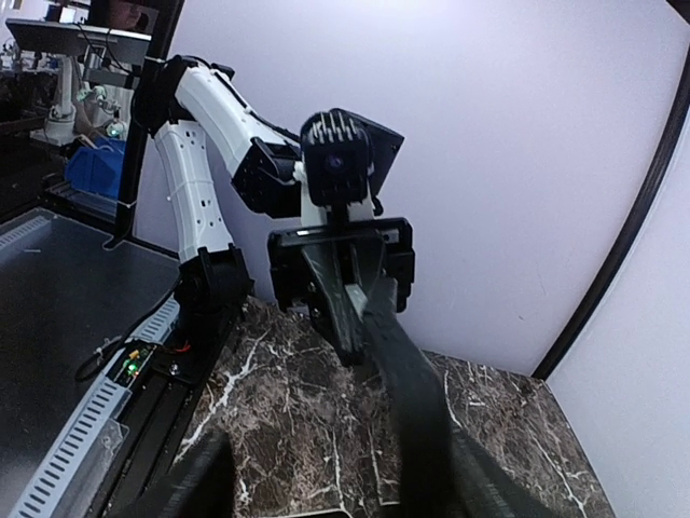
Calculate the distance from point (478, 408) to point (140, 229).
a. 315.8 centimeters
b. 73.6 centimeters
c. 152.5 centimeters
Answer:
b
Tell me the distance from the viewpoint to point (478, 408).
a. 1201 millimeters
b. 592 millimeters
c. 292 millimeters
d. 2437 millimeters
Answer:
b
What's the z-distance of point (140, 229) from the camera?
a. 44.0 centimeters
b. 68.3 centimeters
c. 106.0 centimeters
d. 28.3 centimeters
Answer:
b
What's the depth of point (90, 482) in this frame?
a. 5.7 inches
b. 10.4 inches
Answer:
b
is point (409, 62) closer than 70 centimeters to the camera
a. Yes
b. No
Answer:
a
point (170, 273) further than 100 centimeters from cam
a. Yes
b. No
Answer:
b
